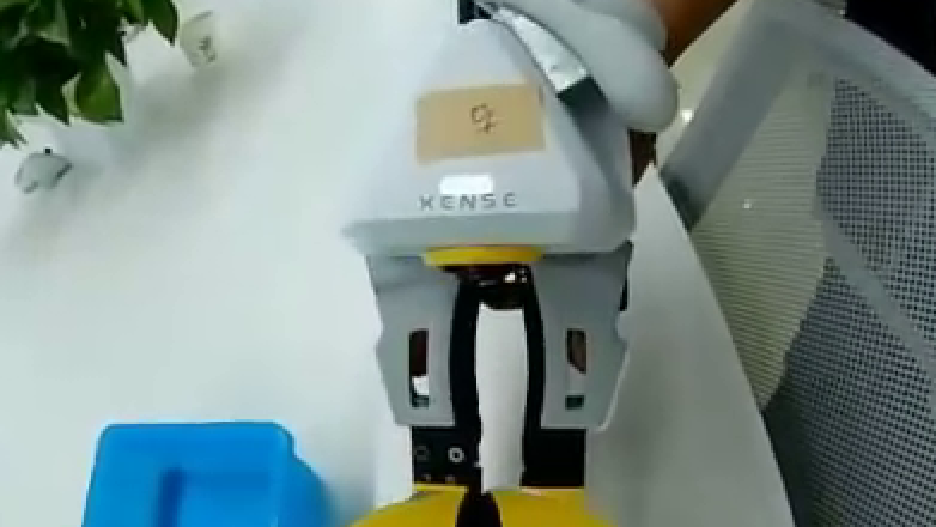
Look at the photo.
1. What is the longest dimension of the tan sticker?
3.0 centimetres.
